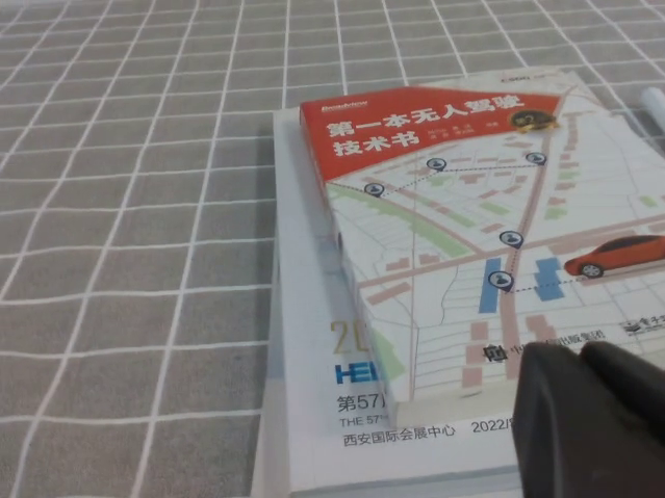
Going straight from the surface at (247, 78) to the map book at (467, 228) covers 29.5 cm.
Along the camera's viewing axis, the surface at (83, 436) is 26.3 cm out.
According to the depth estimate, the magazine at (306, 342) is 27.0 cm from the camera.
